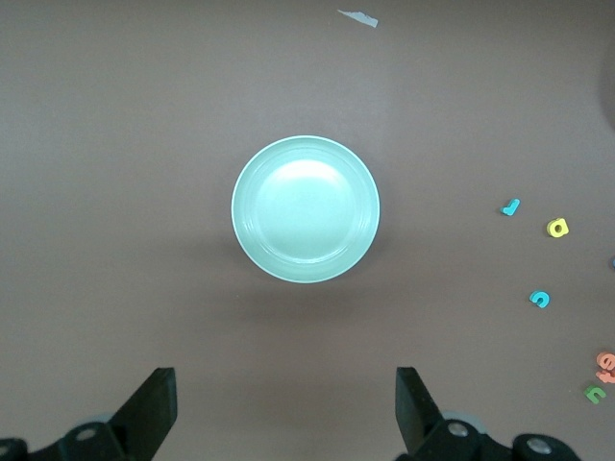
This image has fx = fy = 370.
To be level with the green plate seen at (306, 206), the gripper must still advance fourteen inches.
The gripper is lined up with the green plate once it moves zero inches right and three inches up.
